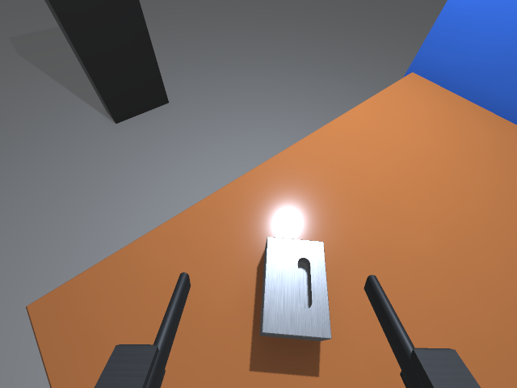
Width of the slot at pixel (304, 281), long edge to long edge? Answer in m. 0.012 m
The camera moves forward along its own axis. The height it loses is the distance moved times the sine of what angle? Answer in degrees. 56°
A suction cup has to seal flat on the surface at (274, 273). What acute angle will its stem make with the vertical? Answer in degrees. 0°
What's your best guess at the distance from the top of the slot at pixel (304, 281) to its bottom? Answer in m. 0.011 m
